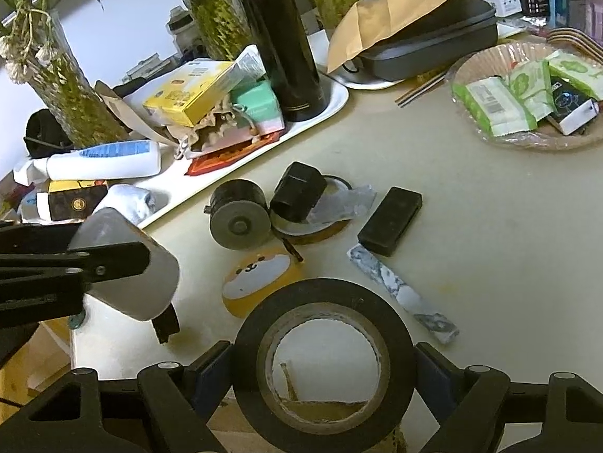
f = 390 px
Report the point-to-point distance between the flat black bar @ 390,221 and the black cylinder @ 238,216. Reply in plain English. ~13.8 centimetres
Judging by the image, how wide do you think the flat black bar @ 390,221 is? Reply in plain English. 3.4 centimetres
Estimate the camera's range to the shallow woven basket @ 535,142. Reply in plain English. Looks like 34.7 centimetres.
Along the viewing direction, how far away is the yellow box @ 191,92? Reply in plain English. 43.0 centimetres, roughly.
